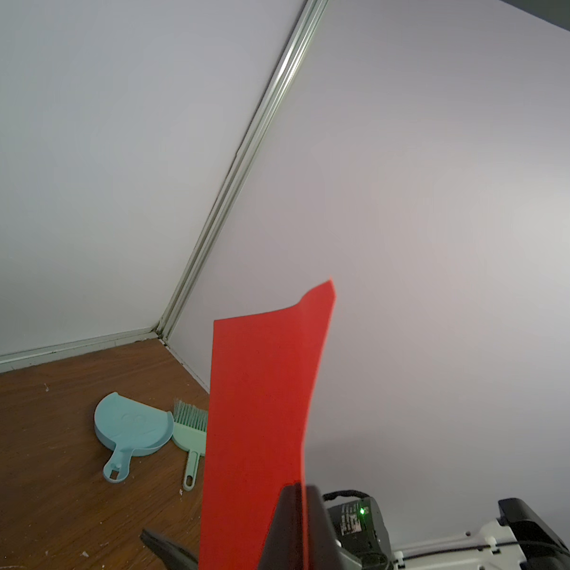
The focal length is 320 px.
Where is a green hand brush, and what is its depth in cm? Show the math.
Pixel: (189, 436)
Opposite edges: (185, 490), (191, 405)
Apparent size = sqrt((191 - 185)^2 + (490 - 405)^2) = 85 px
True size ≈ 17.3 cm
Distance from the camera = focal length * true size / apparent size = 320 * 17.3 / 85 = 65.1 cm
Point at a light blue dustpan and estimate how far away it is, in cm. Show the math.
Pixel: (135, 428)
Opposite edges: (100, 402), (146, 455)
Apparent size = sqrt((146 - 100)^2 + (455 - 402)^2) = 70 px
True size ≈ 13.1 cm
Distance from the camera = focal length * true size / apparent size = 320 * 13.1 / 70 = 59.9 cm
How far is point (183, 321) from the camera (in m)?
0.88
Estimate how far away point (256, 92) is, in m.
0.69
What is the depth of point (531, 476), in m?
0.58
